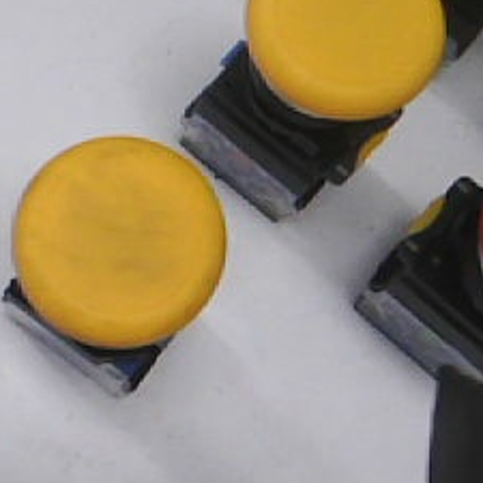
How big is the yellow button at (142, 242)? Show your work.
Real size ≈ 3.7 cm
Endpoints: (13, 242), (224, 242)
Apparent size = 224 − 13 = 211 px
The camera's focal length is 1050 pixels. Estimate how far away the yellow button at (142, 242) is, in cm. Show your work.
Depth = focal length × real size / apparent size = 1050 × 3.7 / 211 = 18.4 cm
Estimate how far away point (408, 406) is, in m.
0.255
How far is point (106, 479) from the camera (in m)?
0.244
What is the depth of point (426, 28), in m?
0.198
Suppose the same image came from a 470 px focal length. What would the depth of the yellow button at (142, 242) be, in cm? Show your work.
Depth = focal length × real size / apparent size = 470 × 3.7 / 211 = 8.2 cm
